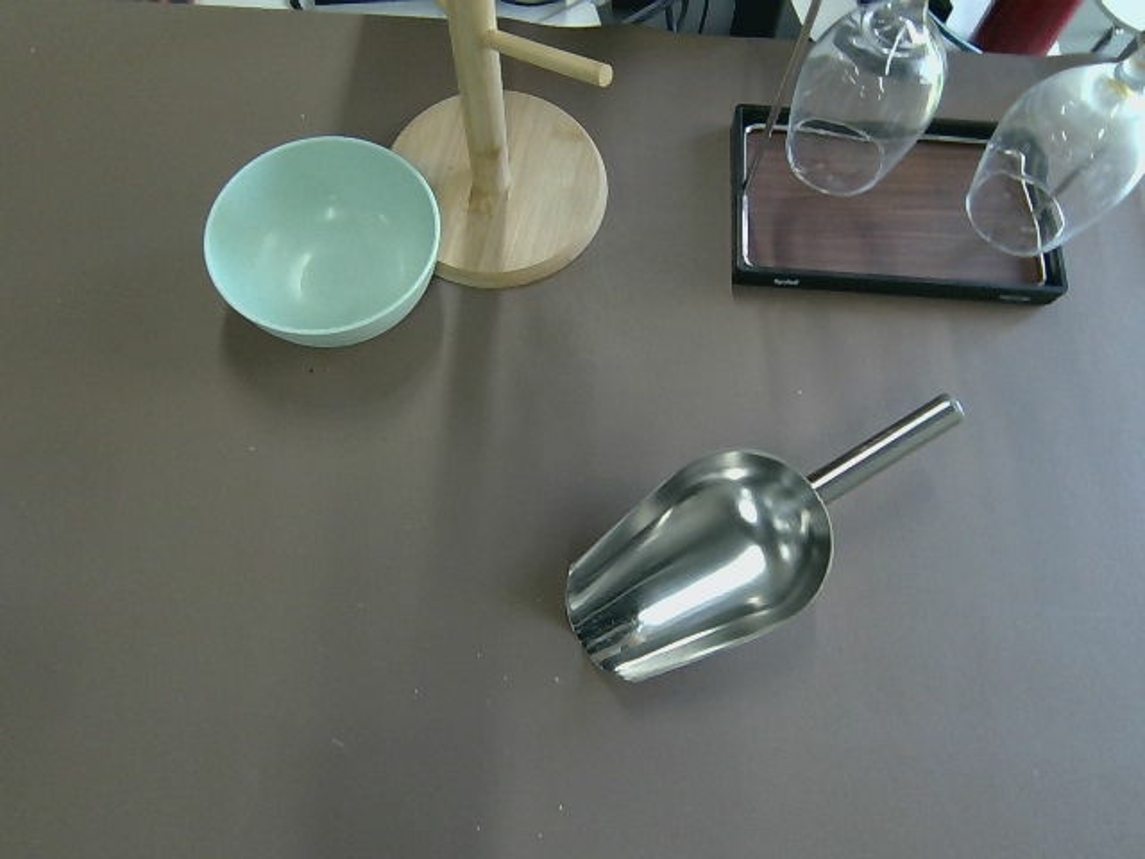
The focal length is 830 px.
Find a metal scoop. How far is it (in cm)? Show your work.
Position in the image: (721, 553)
Edge pixels: (578, 638), (960, 408)
Apparent span = sqrt((960 - 578)**2 + (638 - 408)**2) = 446 px
Actual span ~ 24.3 cm
Distance from the camera = focal length * actual span / apparent span = 830 * 24.3 / 446 = 45.2 cm
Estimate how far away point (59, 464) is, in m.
0.483
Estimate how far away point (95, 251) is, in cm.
53.4
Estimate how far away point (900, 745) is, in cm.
44.1
